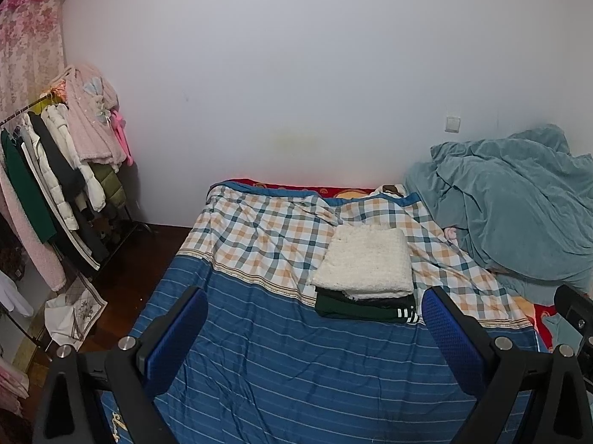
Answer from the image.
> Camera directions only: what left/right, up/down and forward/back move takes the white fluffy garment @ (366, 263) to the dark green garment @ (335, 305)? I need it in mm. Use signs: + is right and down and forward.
[-104, 172, 41]
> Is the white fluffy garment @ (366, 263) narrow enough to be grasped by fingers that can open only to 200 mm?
no
